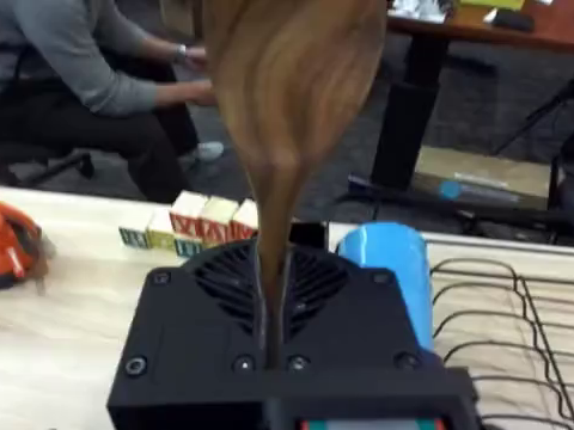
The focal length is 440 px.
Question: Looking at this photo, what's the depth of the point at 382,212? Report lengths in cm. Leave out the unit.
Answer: 175.0

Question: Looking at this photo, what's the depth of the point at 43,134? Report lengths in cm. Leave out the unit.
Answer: 116.3

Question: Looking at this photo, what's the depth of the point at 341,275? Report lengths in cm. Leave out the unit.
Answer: 15.7

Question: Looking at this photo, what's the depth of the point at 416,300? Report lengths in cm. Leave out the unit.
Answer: 32.3

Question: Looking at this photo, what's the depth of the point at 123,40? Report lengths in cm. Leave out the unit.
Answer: 132.6

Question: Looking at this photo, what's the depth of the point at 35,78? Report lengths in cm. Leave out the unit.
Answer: 114.3

